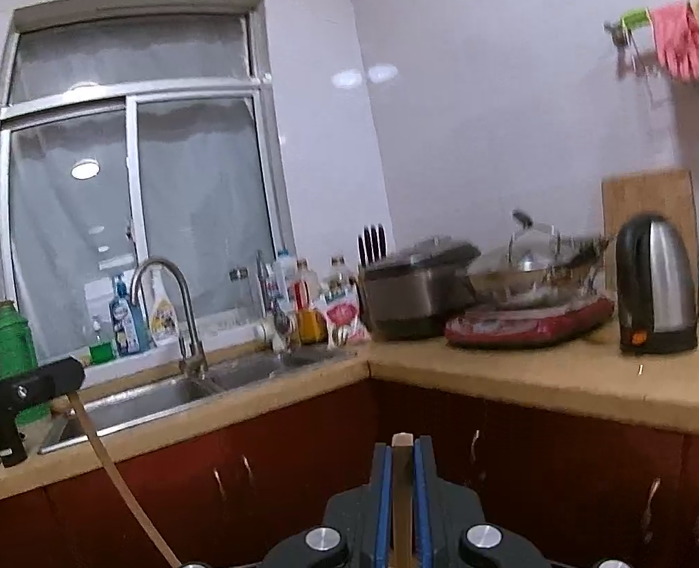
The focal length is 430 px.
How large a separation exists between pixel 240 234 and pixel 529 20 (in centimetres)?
128.9

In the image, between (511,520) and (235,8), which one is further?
(235,8)

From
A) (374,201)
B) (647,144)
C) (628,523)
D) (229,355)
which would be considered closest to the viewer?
(628,523)

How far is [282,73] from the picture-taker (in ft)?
5.183

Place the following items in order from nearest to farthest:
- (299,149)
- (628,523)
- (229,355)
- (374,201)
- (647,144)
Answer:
(628,523)
(647,144)
(229,355)
(299,149)
(374,201)

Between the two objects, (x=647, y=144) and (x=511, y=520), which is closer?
(x=511, y=520)

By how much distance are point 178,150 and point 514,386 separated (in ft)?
4.986

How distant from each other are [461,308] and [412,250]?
211 millimetres

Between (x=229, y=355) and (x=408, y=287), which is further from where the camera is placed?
(x=229, y=355)

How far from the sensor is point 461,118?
1354mm

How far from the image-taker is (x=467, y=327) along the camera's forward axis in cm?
87.0

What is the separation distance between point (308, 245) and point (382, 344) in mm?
594

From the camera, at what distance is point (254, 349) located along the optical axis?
141.0 centimetres

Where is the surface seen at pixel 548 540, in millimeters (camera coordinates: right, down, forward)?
(337, 436, 568)

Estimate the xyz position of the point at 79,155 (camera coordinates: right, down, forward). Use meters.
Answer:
(-1.059, -0.540, 1.353)

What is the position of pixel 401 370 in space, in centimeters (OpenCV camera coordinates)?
(10.8, 18.2, 87.2)

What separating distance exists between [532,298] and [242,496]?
0.742 meters

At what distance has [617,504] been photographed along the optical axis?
1.490ft

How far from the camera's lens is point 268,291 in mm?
1406

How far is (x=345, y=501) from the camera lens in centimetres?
9.1

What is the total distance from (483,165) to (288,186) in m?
0.707

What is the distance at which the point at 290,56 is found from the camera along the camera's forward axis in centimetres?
160.2

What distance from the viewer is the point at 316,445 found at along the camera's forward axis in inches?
35.42
